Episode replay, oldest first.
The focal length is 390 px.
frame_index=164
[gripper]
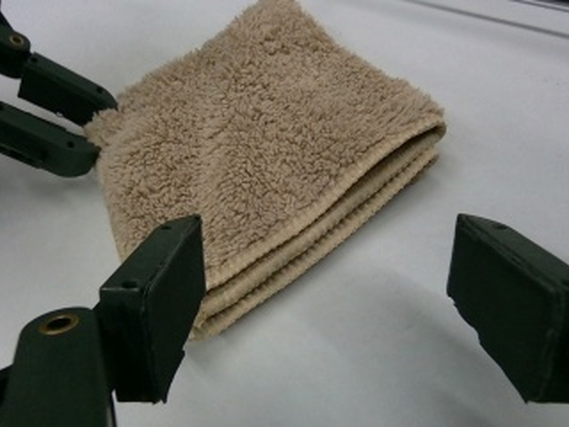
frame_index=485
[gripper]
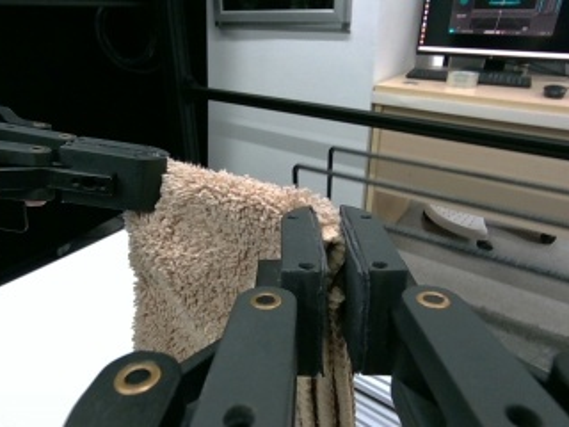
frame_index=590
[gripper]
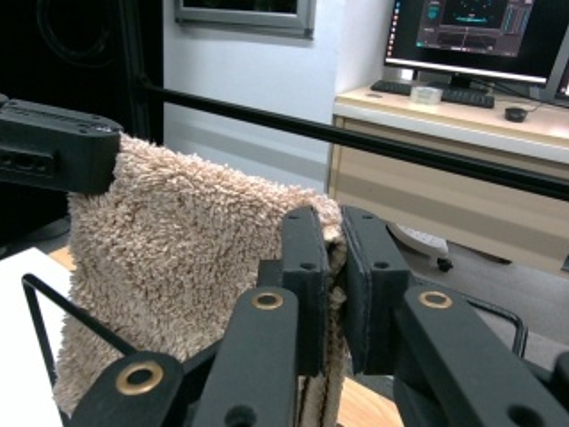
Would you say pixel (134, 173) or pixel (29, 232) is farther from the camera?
Pixel (29, 232), I'd say.
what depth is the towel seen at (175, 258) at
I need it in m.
0.133 m from the camera.
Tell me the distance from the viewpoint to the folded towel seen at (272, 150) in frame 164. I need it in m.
Roughly 0.152 m from the viewpoint.
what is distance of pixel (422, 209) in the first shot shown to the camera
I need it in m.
I'd estimate 0.142 m.
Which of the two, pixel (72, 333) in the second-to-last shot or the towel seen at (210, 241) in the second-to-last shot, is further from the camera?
Looks like pixel (72, 333) in the second-to-last shot.
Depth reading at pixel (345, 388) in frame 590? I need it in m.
About 0.458 m.
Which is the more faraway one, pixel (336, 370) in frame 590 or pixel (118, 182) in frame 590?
Farther: pixel (118, 182) in frame 590
